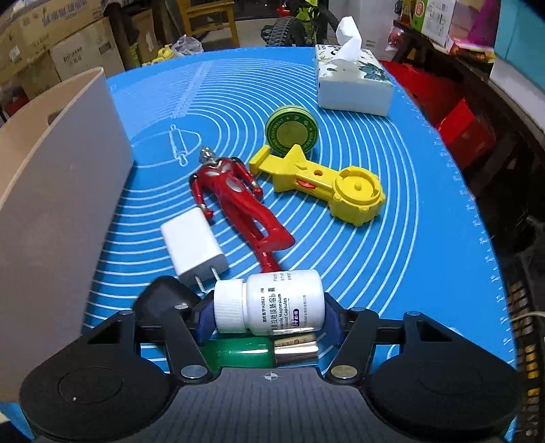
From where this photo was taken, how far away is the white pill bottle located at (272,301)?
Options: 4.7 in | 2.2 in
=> 4.7 in
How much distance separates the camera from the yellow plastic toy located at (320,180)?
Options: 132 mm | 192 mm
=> 192 mm
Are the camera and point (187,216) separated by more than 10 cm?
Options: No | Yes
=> Yes
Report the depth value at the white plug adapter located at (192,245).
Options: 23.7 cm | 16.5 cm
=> 16.5 cm
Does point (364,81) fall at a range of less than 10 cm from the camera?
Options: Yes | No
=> No
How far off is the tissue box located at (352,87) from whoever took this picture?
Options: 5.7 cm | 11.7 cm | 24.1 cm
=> 24.1 cm
